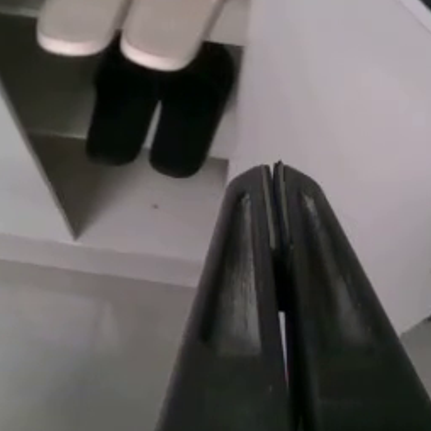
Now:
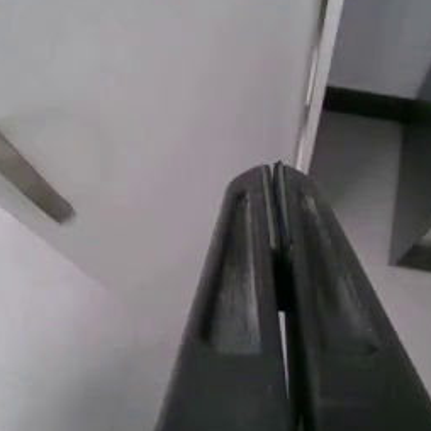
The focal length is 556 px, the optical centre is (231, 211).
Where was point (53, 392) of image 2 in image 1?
out of view
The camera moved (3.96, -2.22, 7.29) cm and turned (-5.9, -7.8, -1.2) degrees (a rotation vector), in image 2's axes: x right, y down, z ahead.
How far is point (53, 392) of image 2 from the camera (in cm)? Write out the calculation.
Same point in image 1: out of view, so can't triangulate
Estimated depth ≈ 96.5 cm
